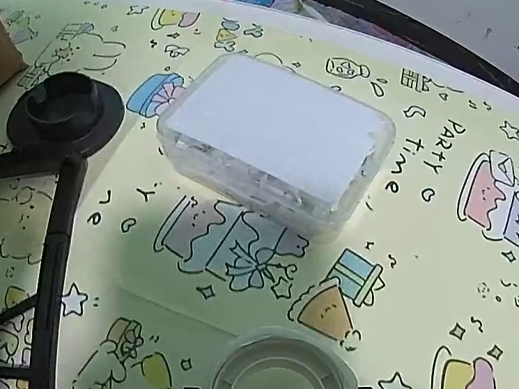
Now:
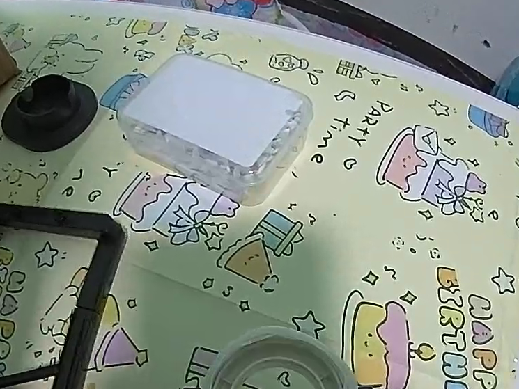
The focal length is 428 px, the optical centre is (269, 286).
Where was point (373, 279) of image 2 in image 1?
[460, 332]
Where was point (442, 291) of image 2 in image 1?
out of view
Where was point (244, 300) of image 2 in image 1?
hidden
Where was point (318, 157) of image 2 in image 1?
[393, 186]
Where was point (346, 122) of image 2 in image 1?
[419, 144]
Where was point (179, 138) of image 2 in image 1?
[235, 159]
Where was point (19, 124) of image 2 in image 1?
[29, 132]
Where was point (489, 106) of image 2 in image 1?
out of view
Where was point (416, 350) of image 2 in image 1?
out of view
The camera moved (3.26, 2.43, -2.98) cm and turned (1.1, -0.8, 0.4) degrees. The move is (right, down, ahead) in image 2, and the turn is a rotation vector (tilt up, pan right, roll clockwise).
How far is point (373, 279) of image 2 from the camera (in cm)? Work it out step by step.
Match in image 1: (460, 332)
Lens distortion: too large to triangulate
Depth by eye ~ 18.7 cm
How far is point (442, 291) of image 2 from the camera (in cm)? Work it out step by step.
Match in image 1: out of view, so can't triangulate
Depth by eye ~ 18.5 cm
